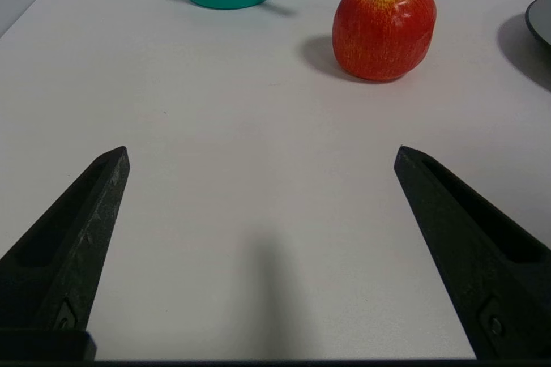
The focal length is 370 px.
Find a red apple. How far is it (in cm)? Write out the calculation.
Position in the image: (384, 20)
Opposite edges: (335, 16), (431, 36)
Size in pixels = sqrt((431 - 335)^2 + (36 - 16)^2) = 98 px
Real size ≈ 7.4 cm
Depth = focal length * real size / size in pixels = 370 * 7.4 / 98 = 27.9 cm
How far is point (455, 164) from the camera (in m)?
0.240
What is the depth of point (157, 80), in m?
0.320
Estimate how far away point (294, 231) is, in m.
0.210
